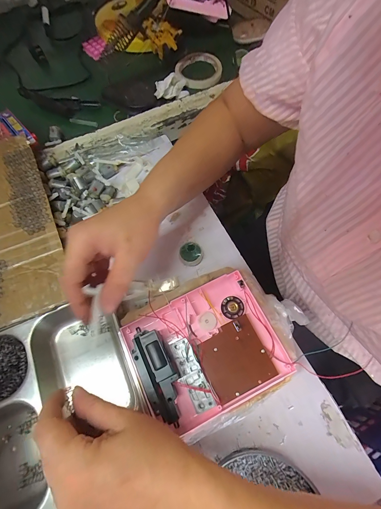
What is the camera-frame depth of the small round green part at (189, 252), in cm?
37.1
